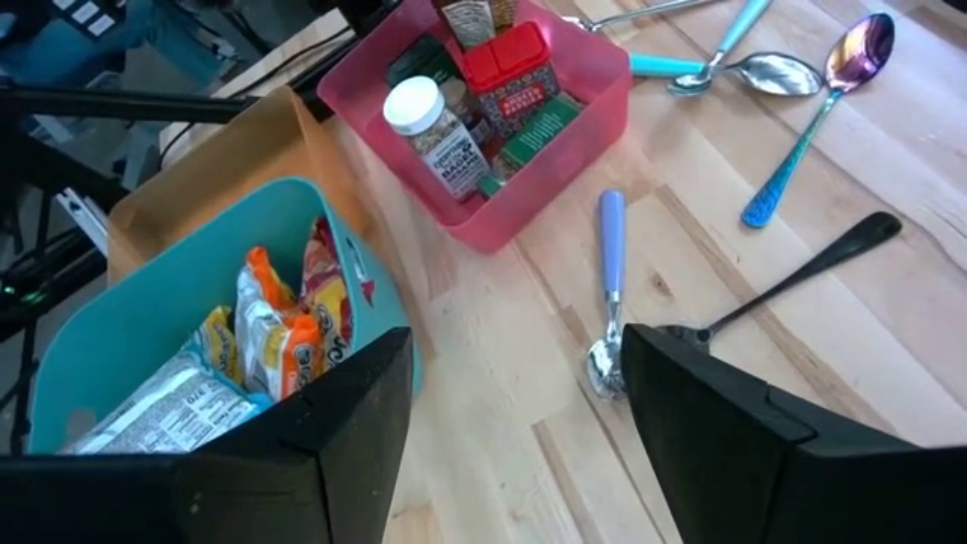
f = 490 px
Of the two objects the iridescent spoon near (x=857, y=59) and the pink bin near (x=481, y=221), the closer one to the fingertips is the pink bin.
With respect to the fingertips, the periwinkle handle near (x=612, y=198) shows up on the right side of the frame.
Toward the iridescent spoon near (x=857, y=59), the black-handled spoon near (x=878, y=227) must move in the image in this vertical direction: up.
